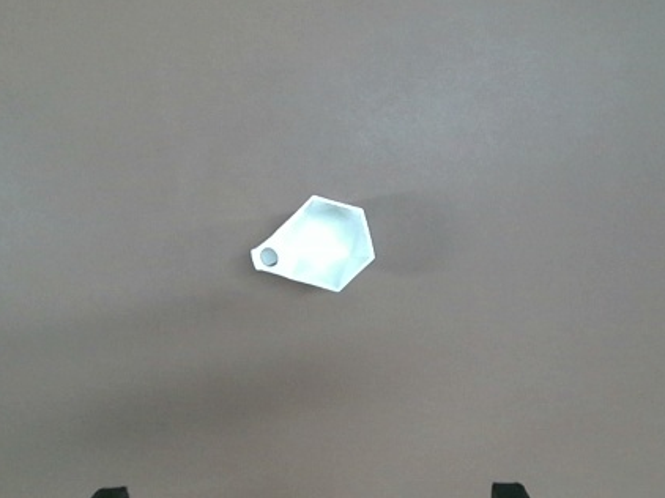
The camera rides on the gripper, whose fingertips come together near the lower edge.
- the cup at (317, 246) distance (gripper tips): 43.0 centimeters
